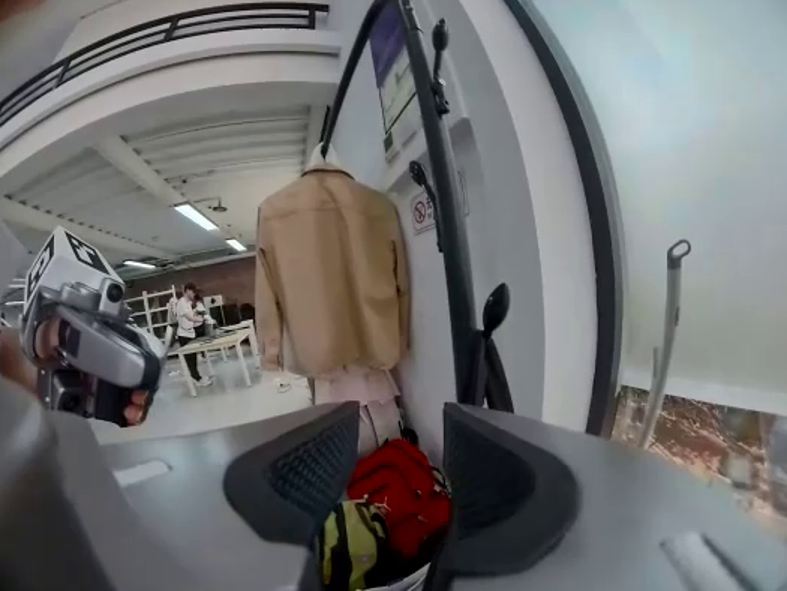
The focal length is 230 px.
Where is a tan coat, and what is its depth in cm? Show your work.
Position in the image: (332, 255)
Opposite edges: (256, 274), (406, 266)
Size in pixels = √((406 - 256)² + (274 - 266)²) = 150 px
Actual size ≈ 51.9 cm
Depth = focal length · actual size / size in pixels = 230 · 51.9 / 150 = 79.6 cm
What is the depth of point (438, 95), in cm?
19.2
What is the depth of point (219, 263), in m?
4.779
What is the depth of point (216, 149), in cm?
179.5
